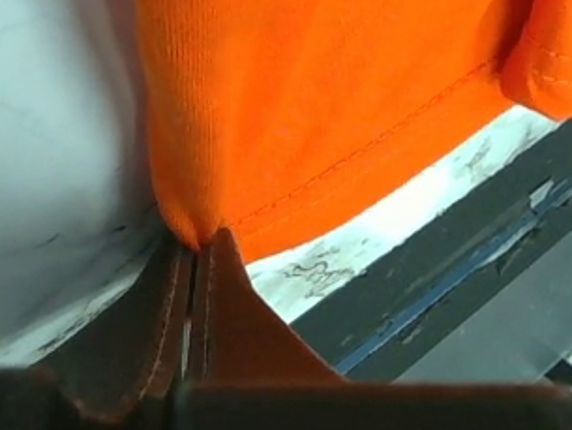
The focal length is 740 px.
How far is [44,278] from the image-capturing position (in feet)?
0.423

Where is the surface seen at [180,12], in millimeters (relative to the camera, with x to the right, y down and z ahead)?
(-14, -27, 97)

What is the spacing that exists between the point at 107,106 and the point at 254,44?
0.97 inches

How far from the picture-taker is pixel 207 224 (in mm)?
131

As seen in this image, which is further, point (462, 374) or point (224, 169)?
point (462, 374)

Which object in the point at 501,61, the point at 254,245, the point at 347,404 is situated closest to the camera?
the point at 347,404

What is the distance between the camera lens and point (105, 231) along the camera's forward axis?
132 mm

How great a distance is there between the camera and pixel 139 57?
0.357 ft

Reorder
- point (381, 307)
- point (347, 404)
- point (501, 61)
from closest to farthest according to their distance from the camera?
1. point (347, 404)
2. point (501, 61)
3. point (381, 307)

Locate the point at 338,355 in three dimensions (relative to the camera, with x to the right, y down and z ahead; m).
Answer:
(0.019, 0.051, 0.279)

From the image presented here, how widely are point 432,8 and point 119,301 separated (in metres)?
0.088

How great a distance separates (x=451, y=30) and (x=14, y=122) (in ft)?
0.322

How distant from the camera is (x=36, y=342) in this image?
141 millimetres

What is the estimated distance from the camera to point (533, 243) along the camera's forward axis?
0.360 meters

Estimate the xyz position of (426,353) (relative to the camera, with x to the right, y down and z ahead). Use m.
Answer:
(0.067, 0.066, 0.365)

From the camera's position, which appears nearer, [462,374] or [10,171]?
[10,171]

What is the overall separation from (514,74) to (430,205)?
65 mm

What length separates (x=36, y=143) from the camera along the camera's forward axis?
0.349 ft

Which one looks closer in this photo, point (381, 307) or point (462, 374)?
point (381, 307)

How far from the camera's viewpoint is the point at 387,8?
0.446 feet

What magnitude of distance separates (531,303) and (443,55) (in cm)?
33.6

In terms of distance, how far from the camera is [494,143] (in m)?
0.244
